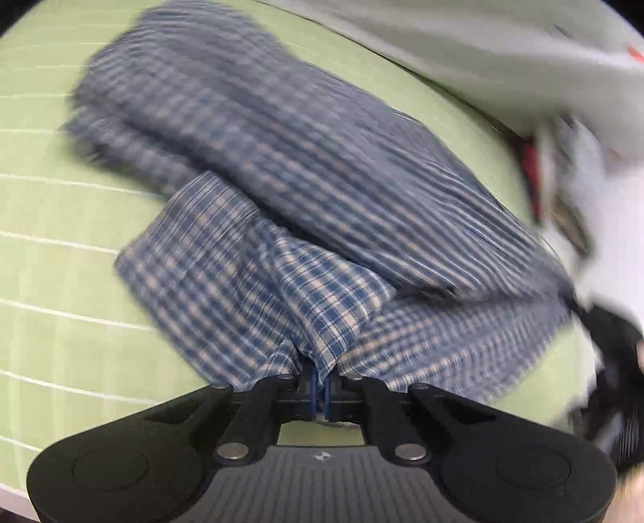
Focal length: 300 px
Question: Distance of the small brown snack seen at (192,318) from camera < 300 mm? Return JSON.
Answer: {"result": null}

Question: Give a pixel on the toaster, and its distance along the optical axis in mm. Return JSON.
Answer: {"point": null, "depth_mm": null}

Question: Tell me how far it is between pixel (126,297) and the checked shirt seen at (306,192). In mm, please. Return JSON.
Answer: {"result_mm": 128}

